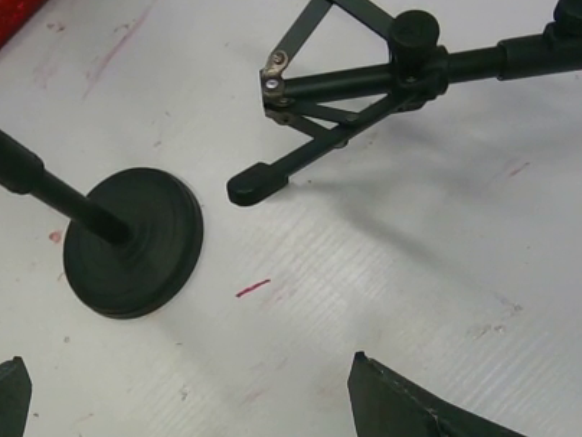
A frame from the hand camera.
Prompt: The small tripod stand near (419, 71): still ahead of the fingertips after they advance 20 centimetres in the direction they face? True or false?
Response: False.

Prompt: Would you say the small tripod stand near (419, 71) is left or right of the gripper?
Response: right

